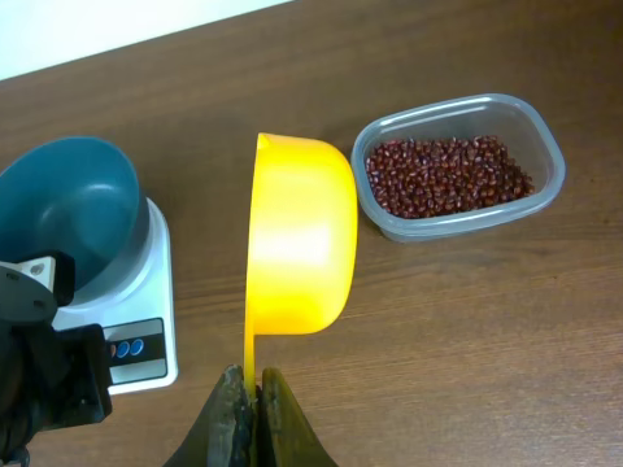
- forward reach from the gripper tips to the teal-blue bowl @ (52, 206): 34.7 cm
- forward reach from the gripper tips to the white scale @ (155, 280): 28.9 cm
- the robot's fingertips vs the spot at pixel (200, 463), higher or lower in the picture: higher
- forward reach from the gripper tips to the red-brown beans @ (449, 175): 29.9 cm
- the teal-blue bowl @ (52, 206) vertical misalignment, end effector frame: 9.0 cm down
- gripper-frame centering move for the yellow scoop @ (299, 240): 1.0 cm to the right, 2.8 cm up
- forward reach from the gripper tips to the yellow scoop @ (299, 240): 1.9 cm
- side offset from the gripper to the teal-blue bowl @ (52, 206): 22.1 cm to the left
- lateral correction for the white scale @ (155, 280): left
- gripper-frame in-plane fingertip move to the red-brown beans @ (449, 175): 17.3 cm to the right, 4.0 cm down
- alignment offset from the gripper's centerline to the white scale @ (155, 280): 10.4 cm to the left, 14.6 cm down
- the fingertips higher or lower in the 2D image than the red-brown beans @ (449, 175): lower
